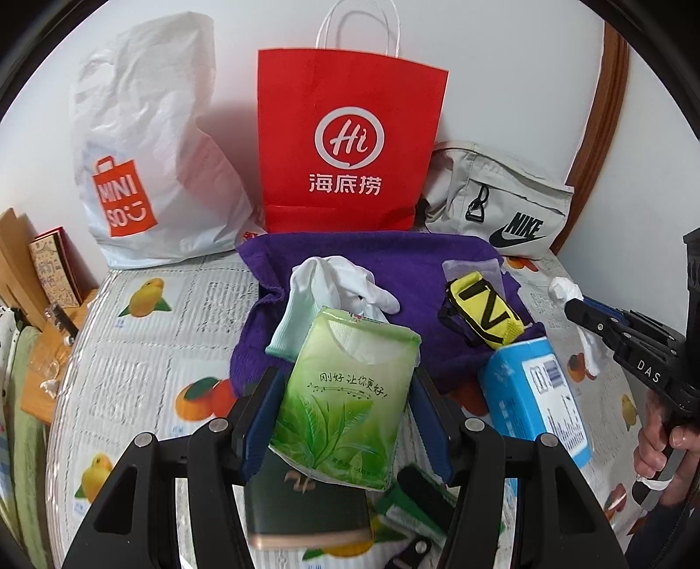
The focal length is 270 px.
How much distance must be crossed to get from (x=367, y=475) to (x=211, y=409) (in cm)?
18.9

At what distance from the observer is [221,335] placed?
26.7 centimetres

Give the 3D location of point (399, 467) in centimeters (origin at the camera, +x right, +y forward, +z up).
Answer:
(4.8, 20.5, -14.6)

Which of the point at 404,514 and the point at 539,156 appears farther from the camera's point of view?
the point at 539,156

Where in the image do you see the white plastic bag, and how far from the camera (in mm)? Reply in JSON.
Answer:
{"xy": [145, 144], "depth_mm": 175}

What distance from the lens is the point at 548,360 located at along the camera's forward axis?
0.732 ft

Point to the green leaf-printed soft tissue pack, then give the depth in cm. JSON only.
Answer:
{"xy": [345, 403], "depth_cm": 9.5}

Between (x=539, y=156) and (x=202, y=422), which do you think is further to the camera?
(x=539, y=156)

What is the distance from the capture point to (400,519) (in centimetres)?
17.0

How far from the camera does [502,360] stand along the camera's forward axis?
0.732ft

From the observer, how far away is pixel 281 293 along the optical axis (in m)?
0.267

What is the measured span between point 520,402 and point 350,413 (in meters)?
0.193

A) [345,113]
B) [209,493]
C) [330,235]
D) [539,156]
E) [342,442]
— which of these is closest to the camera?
[209,493]

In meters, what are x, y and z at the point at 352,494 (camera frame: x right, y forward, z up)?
(0.004, 0.138, -0.120)

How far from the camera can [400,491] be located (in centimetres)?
18.8

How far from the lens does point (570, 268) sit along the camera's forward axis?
21.60 inches

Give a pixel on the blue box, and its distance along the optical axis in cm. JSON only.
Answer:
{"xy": [538, 393], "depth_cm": 19.7}

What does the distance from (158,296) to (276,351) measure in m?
0.209

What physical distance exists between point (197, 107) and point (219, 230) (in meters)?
0.163

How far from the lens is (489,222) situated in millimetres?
378

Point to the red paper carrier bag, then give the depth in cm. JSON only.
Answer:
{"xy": [350, 144], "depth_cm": 29.1}
